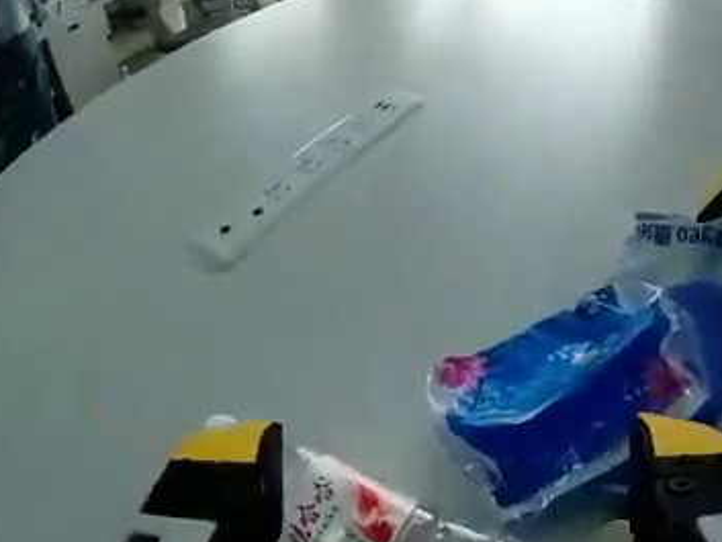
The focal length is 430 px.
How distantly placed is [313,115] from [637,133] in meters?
0.365

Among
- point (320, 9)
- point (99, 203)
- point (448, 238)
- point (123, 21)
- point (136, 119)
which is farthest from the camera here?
point (123, 21)

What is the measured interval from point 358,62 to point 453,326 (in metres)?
0.439

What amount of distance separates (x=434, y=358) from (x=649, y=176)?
277mm

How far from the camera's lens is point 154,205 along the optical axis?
0.403 meters

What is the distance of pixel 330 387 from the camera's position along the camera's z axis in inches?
10.07

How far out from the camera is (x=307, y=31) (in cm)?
68.7

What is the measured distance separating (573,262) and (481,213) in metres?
0.085

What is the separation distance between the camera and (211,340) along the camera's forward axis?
0.950 ft

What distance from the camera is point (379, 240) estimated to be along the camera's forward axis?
1.076 ft

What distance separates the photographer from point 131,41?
3586 mm

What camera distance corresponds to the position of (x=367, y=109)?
1.513 feet

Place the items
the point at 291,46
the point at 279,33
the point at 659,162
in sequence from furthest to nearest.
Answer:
the point at 279,33, the point at 291,46, the point at 659,162

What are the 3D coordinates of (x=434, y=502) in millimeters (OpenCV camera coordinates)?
(32, 122, 202)

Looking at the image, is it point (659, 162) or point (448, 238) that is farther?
point (659, 162)

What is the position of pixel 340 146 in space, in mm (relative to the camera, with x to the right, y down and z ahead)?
(-23, -123, 418)

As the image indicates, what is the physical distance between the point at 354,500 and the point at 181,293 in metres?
0.224

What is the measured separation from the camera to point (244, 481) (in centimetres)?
8.4

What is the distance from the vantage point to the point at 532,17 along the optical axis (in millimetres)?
655

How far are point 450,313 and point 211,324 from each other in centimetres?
16.9

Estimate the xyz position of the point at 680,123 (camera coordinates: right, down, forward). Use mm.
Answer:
(374, -175, 389)

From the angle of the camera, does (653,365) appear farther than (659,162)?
No

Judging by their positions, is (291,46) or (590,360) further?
(291,46)
